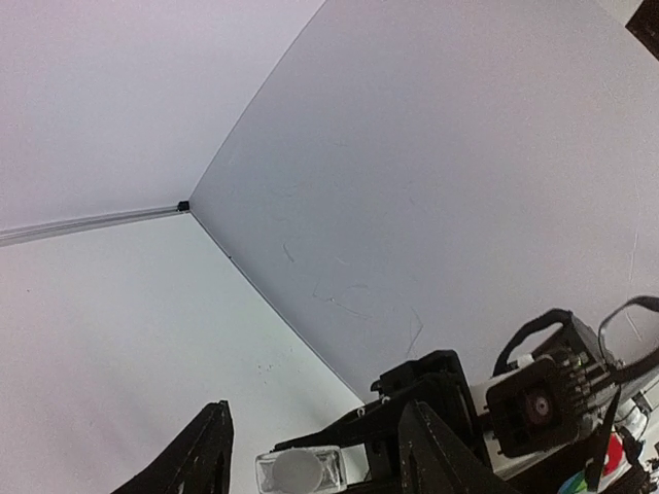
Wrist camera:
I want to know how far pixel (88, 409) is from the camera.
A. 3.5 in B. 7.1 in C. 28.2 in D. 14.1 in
D. 14.1 in
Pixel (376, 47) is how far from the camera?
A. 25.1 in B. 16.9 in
A. 25.1 in
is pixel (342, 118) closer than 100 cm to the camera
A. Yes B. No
A. Yes
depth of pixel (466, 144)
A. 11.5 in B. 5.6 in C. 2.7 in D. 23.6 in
D. 23.6 in
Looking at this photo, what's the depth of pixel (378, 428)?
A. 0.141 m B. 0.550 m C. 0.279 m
A. 0.141 m
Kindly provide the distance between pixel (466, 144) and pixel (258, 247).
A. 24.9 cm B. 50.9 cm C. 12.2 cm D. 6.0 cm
B. 50.9 cm
